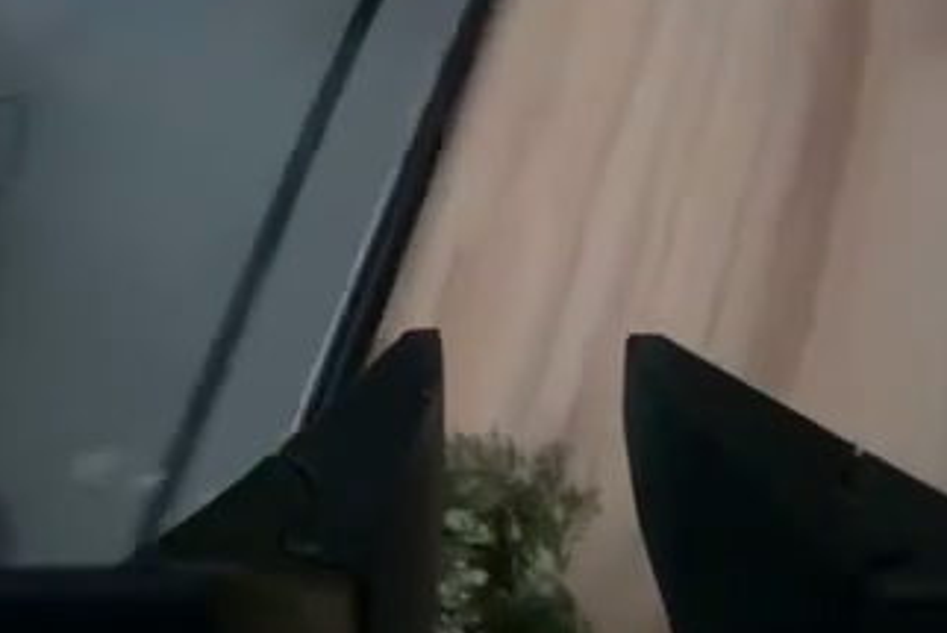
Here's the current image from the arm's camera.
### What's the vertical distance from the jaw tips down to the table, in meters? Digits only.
0.397

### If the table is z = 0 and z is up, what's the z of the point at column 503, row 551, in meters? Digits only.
0.177

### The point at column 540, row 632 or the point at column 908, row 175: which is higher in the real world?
point at column 540, row 632

